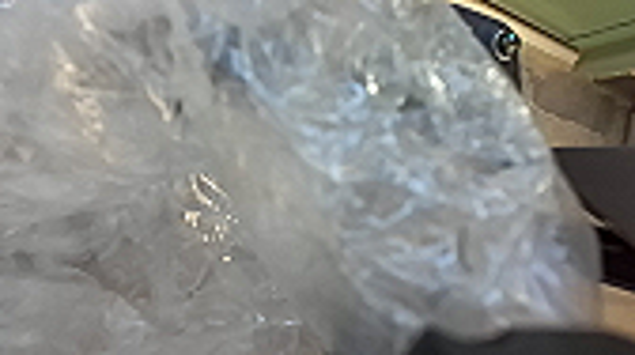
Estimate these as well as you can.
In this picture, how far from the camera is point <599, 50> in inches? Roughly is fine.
approximately 43 inches
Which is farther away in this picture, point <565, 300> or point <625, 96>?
point <625, 96>
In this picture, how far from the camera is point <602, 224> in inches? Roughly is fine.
approximately 5 inches
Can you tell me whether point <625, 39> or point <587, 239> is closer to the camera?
point <587, 239>
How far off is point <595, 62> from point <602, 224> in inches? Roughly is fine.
approximately 52 inches
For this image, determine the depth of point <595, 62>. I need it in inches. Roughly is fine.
approximately 44 inches
